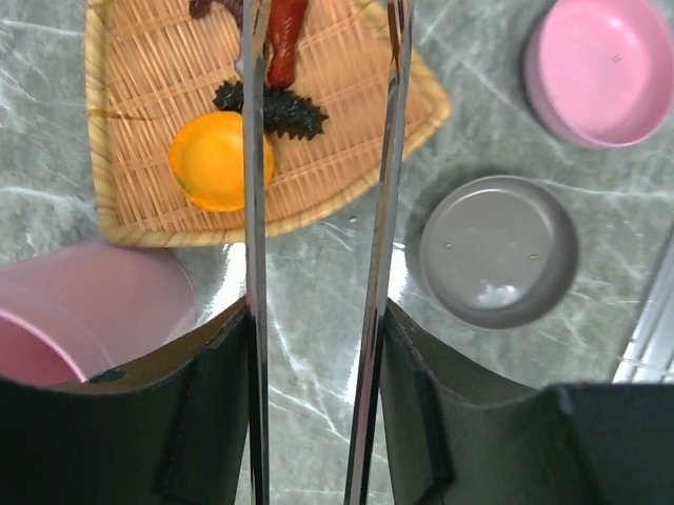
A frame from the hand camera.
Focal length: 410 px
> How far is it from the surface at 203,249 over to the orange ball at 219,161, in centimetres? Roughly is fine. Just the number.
7
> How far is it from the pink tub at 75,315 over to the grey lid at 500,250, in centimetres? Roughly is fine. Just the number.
28
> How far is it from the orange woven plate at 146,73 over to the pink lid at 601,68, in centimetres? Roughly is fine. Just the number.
32
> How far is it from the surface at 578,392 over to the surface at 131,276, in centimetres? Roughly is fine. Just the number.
23
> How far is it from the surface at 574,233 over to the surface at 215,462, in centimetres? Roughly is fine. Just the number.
28
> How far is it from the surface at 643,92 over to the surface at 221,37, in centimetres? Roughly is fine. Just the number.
30
